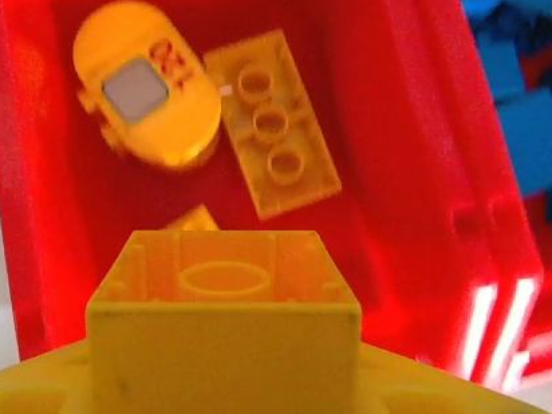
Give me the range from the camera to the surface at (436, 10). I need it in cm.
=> 14.2
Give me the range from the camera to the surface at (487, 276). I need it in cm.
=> 13.7
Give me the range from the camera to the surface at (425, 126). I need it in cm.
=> 14.1
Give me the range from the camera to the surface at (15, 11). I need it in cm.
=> 14.2
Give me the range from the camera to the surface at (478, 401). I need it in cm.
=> 7.2
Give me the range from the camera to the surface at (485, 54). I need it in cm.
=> 19.1
